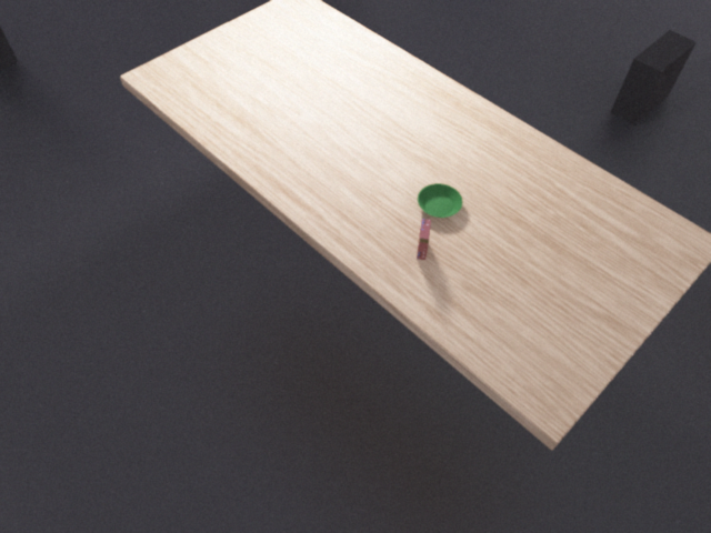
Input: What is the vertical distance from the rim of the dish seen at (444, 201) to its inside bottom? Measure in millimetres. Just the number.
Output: 16
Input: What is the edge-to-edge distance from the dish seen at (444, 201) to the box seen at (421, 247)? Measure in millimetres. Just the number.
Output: 46
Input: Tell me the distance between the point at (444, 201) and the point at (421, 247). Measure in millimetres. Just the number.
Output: 157
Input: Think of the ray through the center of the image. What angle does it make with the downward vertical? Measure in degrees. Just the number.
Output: 36
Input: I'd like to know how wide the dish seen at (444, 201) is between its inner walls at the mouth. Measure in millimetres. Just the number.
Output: 83
